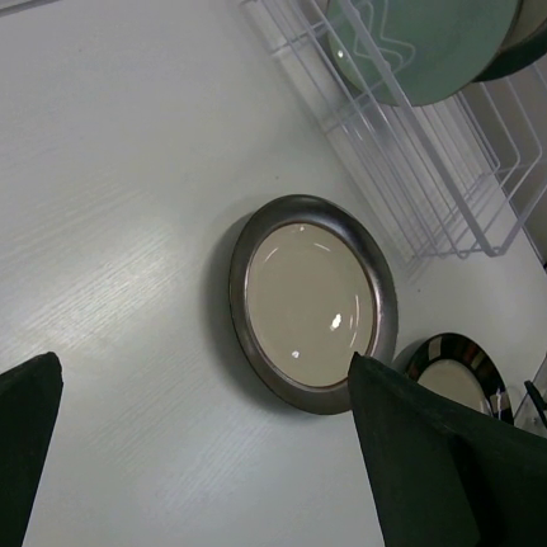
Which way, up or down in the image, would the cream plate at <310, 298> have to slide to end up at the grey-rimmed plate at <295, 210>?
Up
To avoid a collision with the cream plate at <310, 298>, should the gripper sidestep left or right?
Left
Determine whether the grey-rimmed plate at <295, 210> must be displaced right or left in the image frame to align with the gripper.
Left
